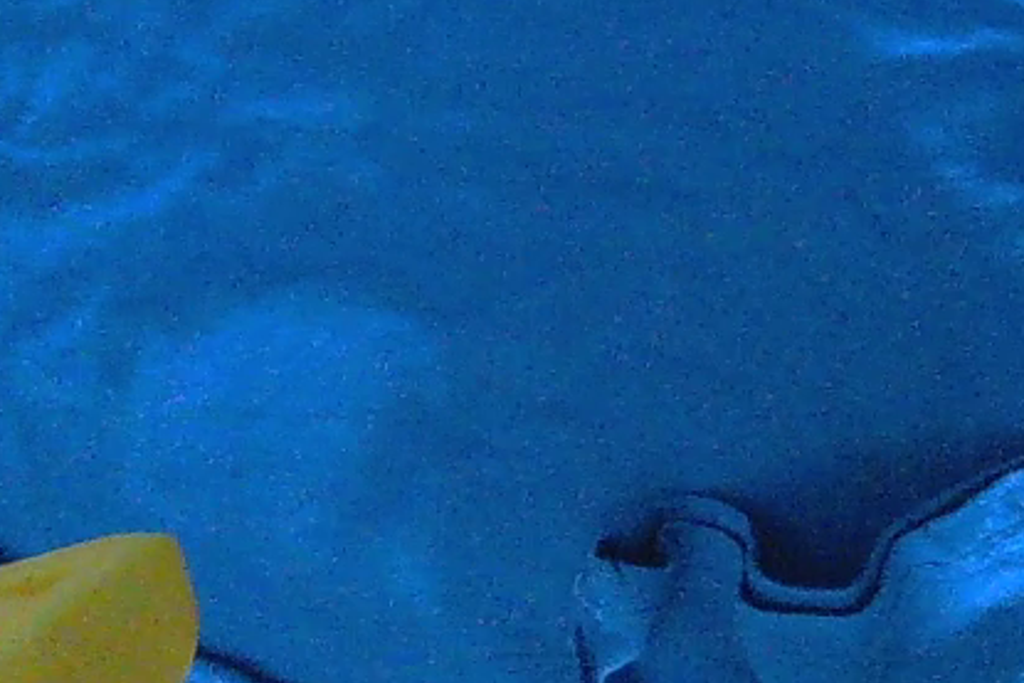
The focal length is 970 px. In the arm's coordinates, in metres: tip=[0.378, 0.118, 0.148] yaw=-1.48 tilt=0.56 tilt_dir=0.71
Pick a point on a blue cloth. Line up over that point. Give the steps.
Blue cloth: pixel (660, 161)
Spot straight below the gripper: (848, 368)
Gap right in the picture ≈ -0.044 m
Gap up in the picture ≈ 0.048 m
Picture right, in the arm's axes = (cos(yaw), sin(yaw)) = (cos(-1.48), sin(-1.48)) = (0.091, -0.996)
Picture up, in the arm's axes = (-sin(yaw), cos(yaw)) = (0.996, 0.091)
Move = gap right * picture right + gap up * picture up = -0.044 * (0.091, -0.996) + 0.048 * (0.996, 0.091) = (0.044, 0.048) m
Target = tip + move = (0.378, 0.118) + (0.044, 0.048) = (0.422, 0.166) m
Length of the move = sqrt(0.044^2 + 0.048^2) = 0.065 m
Lined up to begin with (within 0.02 m)? 0.065 >= 0.02, so no
